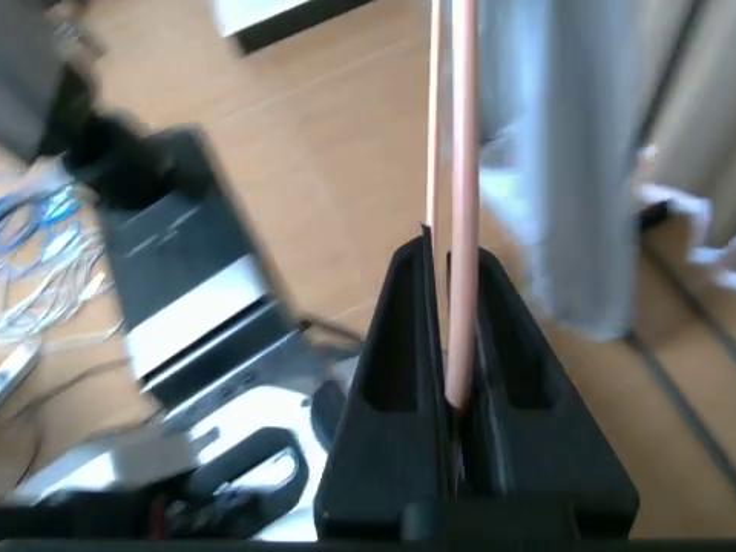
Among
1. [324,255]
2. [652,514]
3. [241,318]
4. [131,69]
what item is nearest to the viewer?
[241,318]

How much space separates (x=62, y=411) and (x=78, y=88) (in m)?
1.117

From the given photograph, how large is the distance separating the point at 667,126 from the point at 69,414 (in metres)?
1.578

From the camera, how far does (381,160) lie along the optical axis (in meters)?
1.396

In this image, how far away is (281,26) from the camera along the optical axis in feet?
5.689

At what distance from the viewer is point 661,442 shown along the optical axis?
3.019 feet

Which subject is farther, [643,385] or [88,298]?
[88,298]

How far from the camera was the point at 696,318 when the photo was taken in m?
0.991

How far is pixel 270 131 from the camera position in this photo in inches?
61.37

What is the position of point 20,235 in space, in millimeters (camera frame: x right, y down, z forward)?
(-1059, -125, 1591)

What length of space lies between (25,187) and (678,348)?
6.350ft

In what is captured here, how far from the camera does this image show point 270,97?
5.315 feet

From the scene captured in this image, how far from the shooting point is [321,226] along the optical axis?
1360 millimetres

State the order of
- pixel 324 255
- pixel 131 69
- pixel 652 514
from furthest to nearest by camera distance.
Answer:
pixel 131 69 → pixel 324 255 → pixel 652 514

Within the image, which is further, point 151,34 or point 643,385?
point 151,34

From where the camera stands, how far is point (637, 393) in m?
0.968

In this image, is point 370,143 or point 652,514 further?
point 370,143

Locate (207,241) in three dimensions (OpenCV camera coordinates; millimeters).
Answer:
(-153, -33, 490)

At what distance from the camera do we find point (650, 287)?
1047 millimetres

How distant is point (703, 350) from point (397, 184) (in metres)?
0.819

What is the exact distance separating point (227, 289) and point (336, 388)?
5.44 inches

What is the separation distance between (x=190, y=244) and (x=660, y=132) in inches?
42.73

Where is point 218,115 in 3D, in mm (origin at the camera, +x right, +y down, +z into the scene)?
(-482, -521, 1652)
